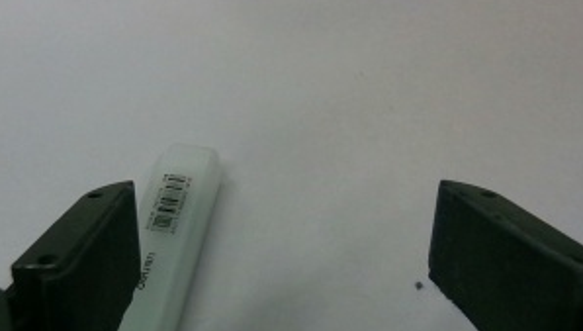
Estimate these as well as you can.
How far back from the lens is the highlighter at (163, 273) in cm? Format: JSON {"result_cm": 14.0}
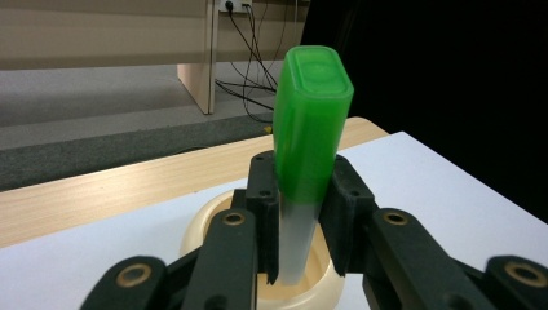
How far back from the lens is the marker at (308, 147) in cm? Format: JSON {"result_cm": 7.9}
